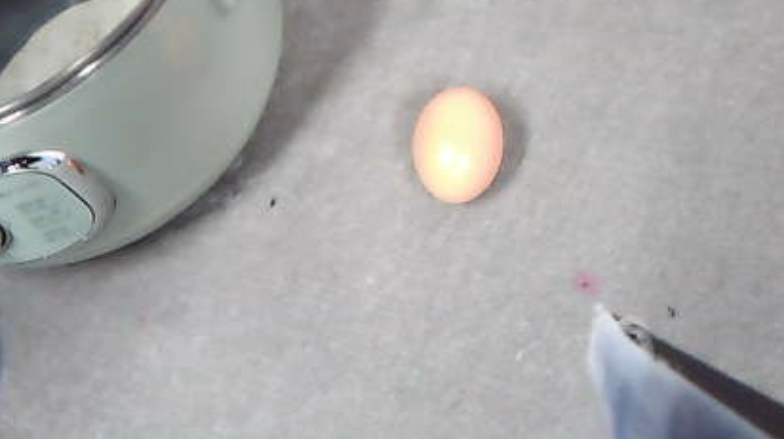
### How far must you still advance to be level with the egg? Measure in cm. Roughly is fine.
25 centimetres.

### How far is the egg laterally from where the fingertips are? Measure in cm. Roughly is fine.
6 centimetres right, more or less.

